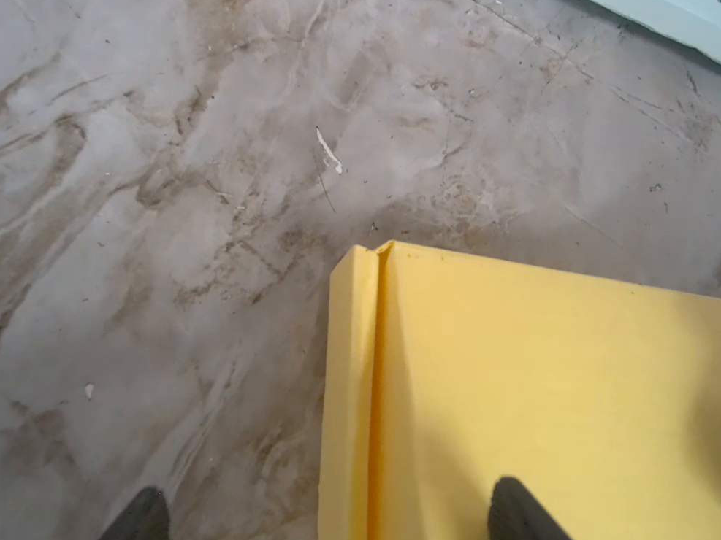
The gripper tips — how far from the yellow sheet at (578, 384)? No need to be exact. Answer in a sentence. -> The yellow sheet at (578, 384) sits 0.07 meters from the gripper's fingertips.
